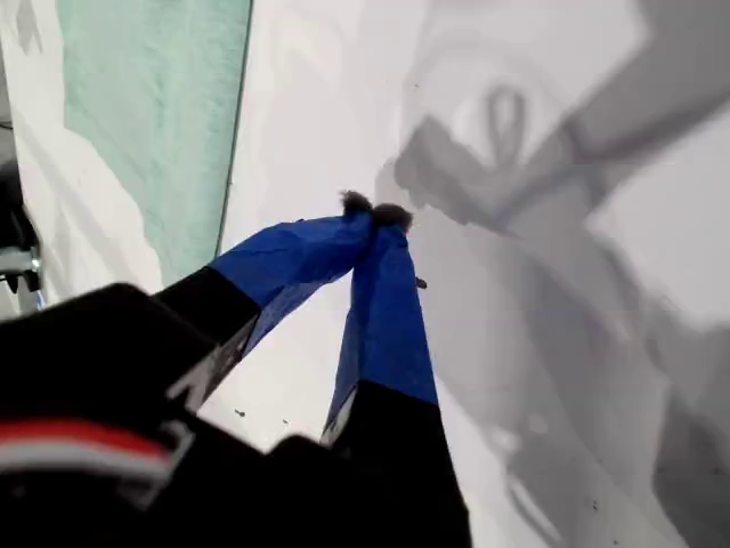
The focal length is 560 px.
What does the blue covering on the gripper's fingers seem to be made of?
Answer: Tape
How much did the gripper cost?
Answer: The photo can't show what the gripper cost.
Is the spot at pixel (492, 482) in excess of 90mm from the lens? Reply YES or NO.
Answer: YES
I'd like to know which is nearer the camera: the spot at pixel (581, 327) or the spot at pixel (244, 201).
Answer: the spot at pixel (581, 327)
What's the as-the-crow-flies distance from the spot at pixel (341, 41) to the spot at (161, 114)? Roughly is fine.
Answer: 140mm
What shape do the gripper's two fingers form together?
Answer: An upside-down V
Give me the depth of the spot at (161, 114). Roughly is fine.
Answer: 294mm
